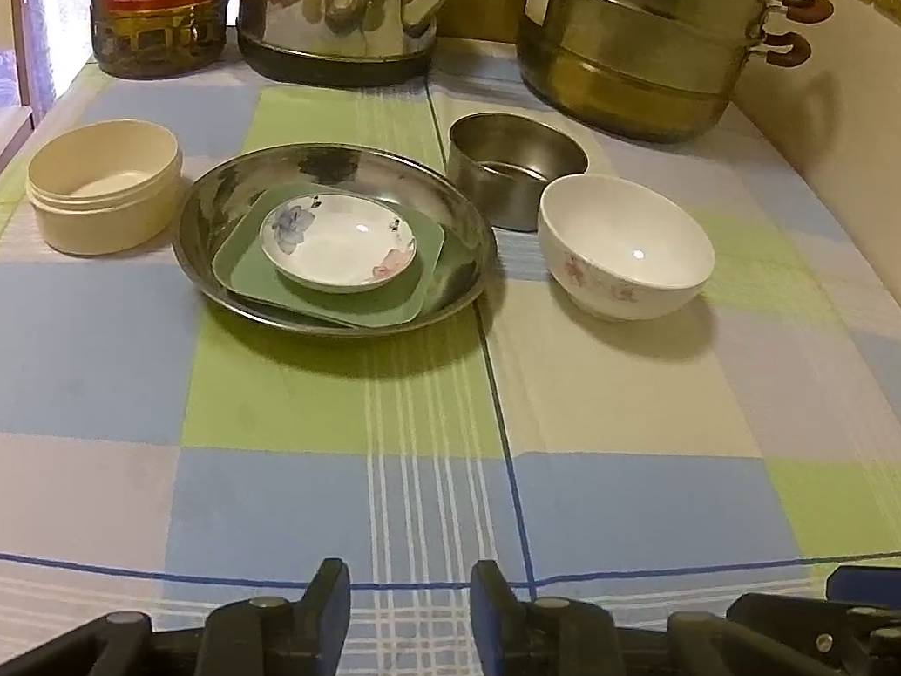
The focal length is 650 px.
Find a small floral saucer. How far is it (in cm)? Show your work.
Pixel: (339, 243)
Endpoints: (260, 231), (415, 256)
Apparent size = √((415 − 260)² + (256 − 231)²) = 157 px
Physical size ≈ 10.6 cm
Depth = focal length × physical size ÷ apparent size = 650 × 10.6 ÷ 157 = 43.9 cm
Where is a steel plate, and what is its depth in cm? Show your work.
Pixel: (465, 221)
Endpoints: (177, 232), (496, 250)
Apparent size = √((496 − 177)² + (250 − 232)²) = 320 px
Physical size ≈ 21.0 cm
Depth = focal length × physical size ÷ apparent size = 650 × 21.0 ÷ 320 = 42.7 cm
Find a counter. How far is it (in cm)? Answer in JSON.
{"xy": [343, 405], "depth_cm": 36.1}
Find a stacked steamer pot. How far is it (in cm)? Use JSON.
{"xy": [657, 30], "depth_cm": 51.8}
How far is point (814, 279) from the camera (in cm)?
52.4
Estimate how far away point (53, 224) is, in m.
0.38
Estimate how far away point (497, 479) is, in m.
0.34
